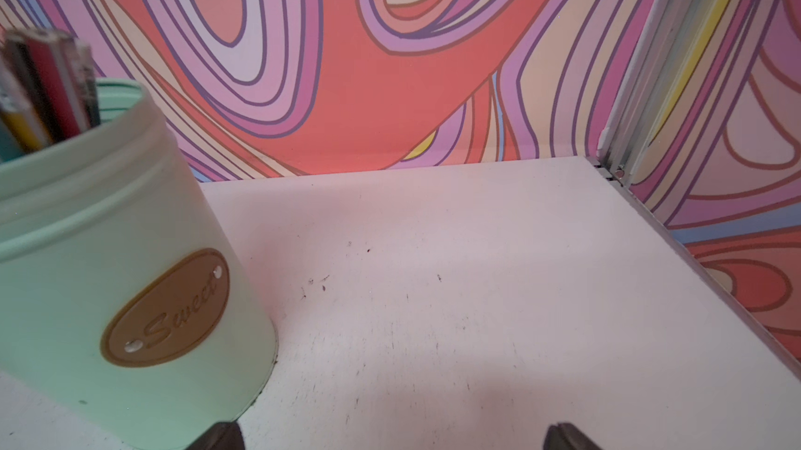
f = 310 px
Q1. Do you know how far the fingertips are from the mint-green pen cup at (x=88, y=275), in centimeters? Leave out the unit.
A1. 12.2

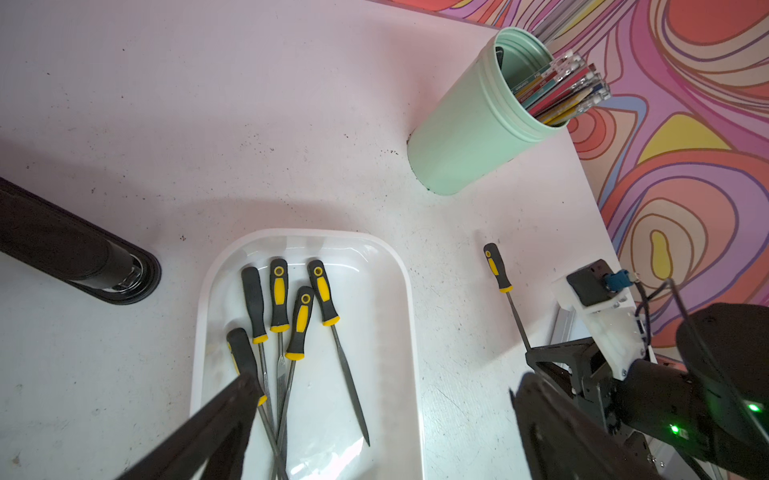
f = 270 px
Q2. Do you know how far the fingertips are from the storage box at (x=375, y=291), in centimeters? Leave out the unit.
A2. 19.7

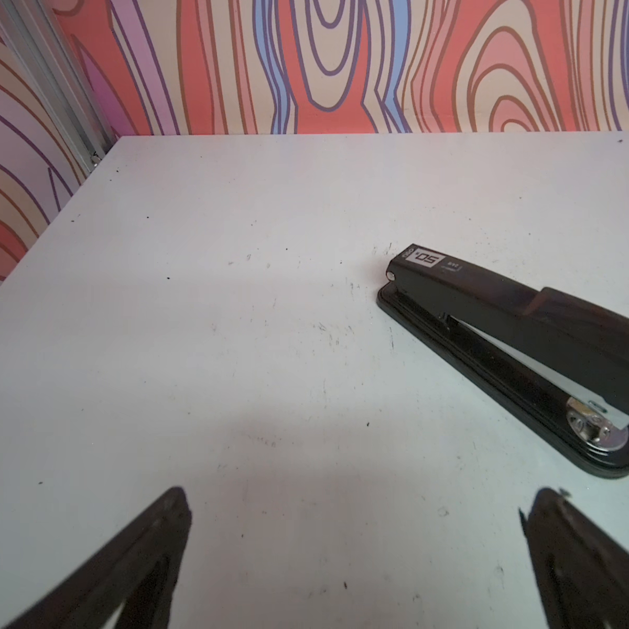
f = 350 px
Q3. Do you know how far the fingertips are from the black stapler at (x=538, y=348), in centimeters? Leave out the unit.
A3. 11.0

